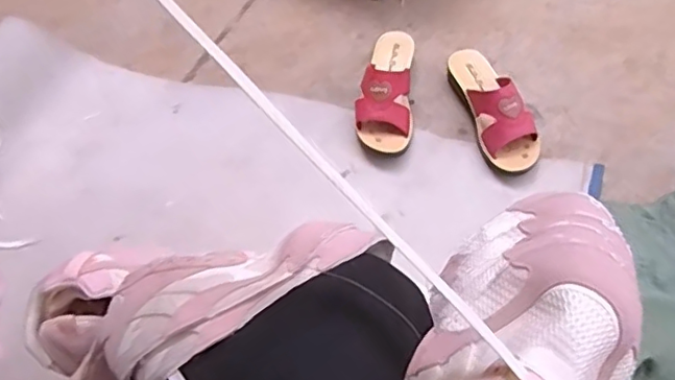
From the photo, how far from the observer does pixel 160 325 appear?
42.6cm

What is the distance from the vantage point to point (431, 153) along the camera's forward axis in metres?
0.933

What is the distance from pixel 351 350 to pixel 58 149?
793mm

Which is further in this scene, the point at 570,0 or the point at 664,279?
the point at 570,0

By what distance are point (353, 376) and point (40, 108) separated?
2.849 ft

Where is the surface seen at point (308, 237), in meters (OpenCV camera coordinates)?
(-0.020, 0.033, 0.436)

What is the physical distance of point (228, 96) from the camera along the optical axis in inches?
40.31

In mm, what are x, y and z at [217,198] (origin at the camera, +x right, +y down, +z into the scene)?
(-183, 14, 953)

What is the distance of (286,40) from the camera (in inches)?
41.58

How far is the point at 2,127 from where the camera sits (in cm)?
101.6

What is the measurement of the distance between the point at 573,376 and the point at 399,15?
841 mm

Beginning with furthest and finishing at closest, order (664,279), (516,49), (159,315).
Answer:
(516,49) > (664,279) > (159,315)

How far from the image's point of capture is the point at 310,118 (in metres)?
0.950

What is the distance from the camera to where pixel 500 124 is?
0.872 metres

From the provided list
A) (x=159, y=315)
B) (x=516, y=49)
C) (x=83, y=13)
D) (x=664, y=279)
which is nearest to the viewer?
(x=159, y=315)

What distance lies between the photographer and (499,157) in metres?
0.886

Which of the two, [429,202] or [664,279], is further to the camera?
[429,202]

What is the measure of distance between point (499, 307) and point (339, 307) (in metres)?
0.096

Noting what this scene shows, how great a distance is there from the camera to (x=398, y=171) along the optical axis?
36.49 inches

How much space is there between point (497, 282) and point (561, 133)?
61.8 centimetres

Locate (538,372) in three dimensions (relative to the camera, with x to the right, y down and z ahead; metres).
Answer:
(0.106, 0.096, 0.321)

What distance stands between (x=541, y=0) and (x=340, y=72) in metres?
0.371

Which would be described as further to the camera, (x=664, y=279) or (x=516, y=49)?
(x=516, y=49)
